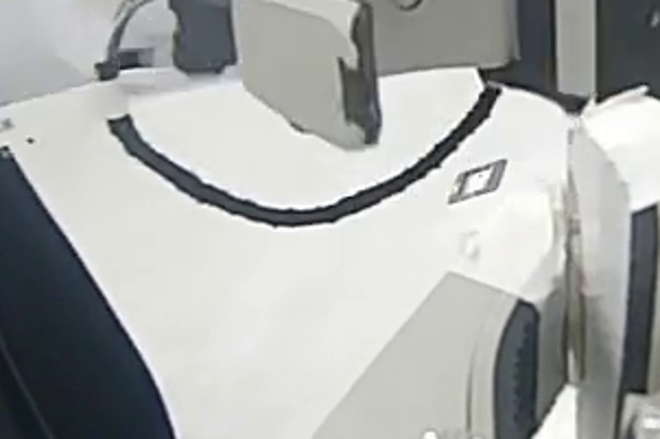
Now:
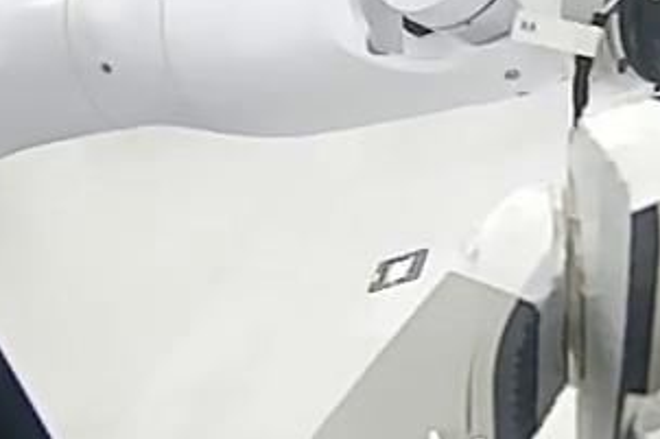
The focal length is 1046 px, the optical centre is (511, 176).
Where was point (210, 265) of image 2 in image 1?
[291, 179]
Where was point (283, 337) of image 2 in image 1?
[363, 250]
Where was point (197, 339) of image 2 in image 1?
[280, 253]
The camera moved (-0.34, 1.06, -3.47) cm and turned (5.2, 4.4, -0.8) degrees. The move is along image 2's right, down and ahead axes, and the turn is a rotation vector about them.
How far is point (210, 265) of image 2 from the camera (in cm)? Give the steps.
Match in image 1: (291, 179)
Lens distortion: small
With the camera's turn undone = (291, 179) rotated by (-5.2, -4.4, 0.8) degrees = (204, 272)
Disparity in y = 272 − 265 = 7 px, too small to triangulate
Estimated depth ≈ 280.9 cm
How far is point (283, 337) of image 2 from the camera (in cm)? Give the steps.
Match in image 1: (363, 250)
Lens distortion: small
With the camera's turn undone = (363, 250) rotated by (-5.2, -4.4, 0.8) degrees = (276, 345)
Disparity in y = 345 − 337 = 8 px, too small to triangulate
Estimated depth ≈ 232.4 cm
